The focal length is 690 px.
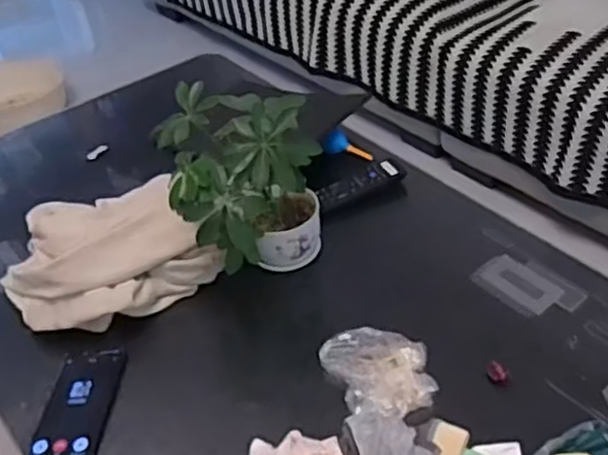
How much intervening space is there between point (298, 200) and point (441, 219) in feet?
0.79

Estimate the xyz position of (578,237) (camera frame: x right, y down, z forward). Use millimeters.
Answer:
(666, 24, 1629)

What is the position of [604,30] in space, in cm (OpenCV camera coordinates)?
(67.3, -44.2, 146.4)

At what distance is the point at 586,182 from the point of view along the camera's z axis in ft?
4.74

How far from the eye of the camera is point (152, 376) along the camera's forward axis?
90.1 cm

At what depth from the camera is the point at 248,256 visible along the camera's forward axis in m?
0.89

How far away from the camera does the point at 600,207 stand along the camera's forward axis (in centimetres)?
147.5

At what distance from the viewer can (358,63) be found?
1.86 metres

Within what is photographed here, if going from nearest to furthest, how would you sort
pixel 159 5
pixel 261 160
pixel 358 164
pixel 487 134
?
pixel 261 160 < pixel 358 164 < pixel 487 134 < pixel 159 5

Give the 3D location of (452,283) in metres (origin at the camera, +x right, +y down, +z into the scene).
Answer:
(0.209, 0.079, 0.968)

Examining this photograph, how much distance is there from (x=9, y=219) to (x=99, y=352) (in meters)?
0.36

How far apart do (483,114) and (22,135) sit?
38.95 inches

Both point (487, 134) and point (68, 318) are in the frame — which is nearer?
point (68, 318)

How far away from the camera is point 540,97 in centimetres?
145.1

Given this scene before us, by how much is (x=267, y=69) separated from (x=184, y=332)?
1.48 meters

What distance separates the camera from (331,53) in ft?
6.27

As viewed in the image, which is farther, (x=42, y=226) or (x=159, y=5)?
(x=159, y=5)

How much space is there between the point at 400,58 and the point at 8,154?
93.1 centimetres

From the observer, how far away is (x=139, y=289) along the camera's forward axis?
96.0 cm

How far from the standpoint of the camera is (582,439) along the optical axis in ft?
2.43

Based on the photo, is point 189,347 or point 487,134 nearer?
point 189,347

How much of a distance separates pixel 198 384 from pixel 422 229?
410 millimetres

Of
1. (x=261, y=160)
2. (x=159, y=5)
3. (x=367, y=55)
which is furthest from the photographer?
(x=159, y=5)
